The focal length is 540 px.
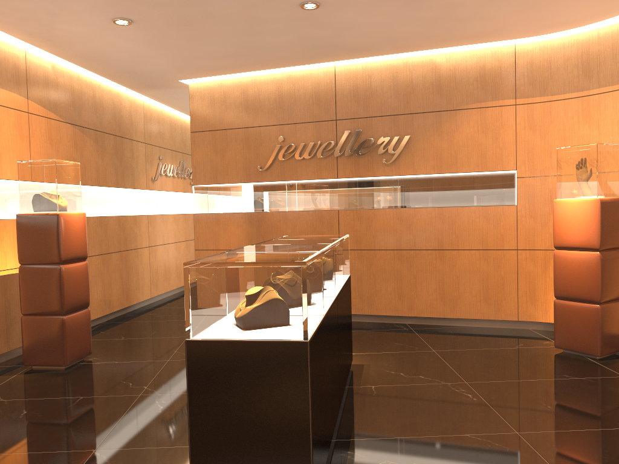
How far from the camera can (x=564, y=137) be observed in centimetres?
591

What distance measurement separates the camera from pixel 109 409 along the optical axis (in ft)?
13.2

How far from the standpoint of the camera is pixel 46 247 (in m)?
5.05

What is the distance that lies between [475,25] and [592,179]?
1.96 meters

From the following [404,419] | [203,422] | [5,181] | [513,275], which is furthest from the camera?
[513,275]

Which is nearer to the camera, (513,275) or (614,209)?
(614,209)

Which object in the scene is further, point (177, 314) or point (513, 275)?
point (177, 314)

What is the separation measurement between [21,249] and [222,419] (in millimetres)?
3502

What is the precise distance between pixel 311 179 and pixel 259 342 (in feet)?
15.2

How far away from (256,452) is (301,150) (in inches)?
194

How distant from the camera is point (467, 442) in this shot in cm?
331

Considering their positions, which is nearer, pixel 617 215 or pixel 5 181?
pixel 617 215

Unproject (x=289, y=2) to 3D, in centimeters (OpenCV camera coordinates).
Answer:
(-18, -204, 478)

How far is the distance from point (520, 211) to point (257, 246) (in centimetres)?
378

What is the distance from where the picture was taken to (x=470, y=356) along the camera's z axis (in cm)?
520

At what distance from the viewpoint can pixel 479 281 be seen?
20.9ft

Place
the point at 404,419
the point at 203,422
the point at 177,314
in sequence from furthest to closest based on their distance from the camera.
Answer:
the point at 177,314 > the point at 404,419 > the point at 203,422

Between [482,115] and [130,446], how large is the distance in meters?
5.06

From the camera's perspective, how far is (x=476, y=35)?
5856 millimetres

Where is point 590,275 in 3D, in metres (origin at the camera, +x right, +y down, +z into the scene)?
(2.60, 0.40, 4.94)

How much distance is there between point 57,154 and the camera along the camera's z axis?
6.31 metres

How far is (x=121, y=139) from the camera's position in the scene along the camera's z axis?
7820mm

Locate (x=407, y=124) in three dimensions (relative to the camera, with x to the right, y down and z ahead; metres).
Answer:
(1.19, -1.32, 6.56)
